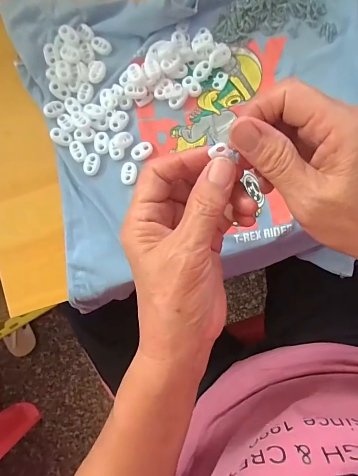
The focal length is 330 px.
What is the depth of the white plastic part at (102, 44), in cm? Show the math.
Opposite edges: (91, 39), (110, 53)
Physical span ≈ 2.4 cm
Span in the image = √((110 − 91)² + (53 − 39)²) = 24 px
Depth = focal length × physical span / span in the image = 330 × 2.4 / 24 = 33.0 cm
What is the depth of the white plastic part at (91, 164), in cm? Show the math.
Opposite edges: (92, 153), (92, 176)
Physical span ≈ 2.4 cm
Span in the image = 176 − 153 = 23 px
Depth = focal length × physical span / span in the image = 330 × 2.4 / 23 = 34.4 cm
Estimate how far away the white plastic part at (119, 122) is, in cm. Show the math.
Opposite edges: (118, 110), (118, 132)
Physical span ≈ 2.2 cm
Span in the image = 132 − 110 = 22 px
Depth = focal length × physical span / span in the image = 330 × 2.2 / 22 = 33.0 cm
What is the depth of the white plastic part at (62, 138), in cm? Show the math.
Opposite edges: (50, 130), (70, 142)
Physical span ≈ 2.4 cm
Span in the image = √((70 − 50)² + (142 − 130)²) = 23 px
Depth = focal length × physical span / span in the image = 330 × 2.4 / 23 = 34.4 cm
